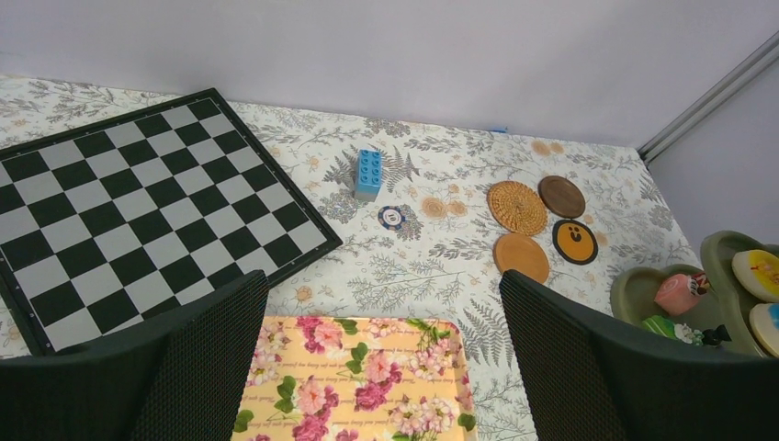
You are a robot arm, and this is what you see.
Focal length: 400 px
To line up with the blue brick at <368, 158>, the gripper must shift left.
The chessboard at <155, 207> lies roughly 42.0 cm from the fingertips.
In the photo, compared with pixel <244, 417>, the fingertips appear higher.
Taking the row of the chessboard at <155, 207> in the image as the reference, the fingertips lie below it.
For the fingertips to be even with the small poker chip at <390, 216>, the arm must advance 29.6 cm.
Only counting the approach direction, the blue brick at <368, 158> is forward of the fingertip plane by 35.7 cm.
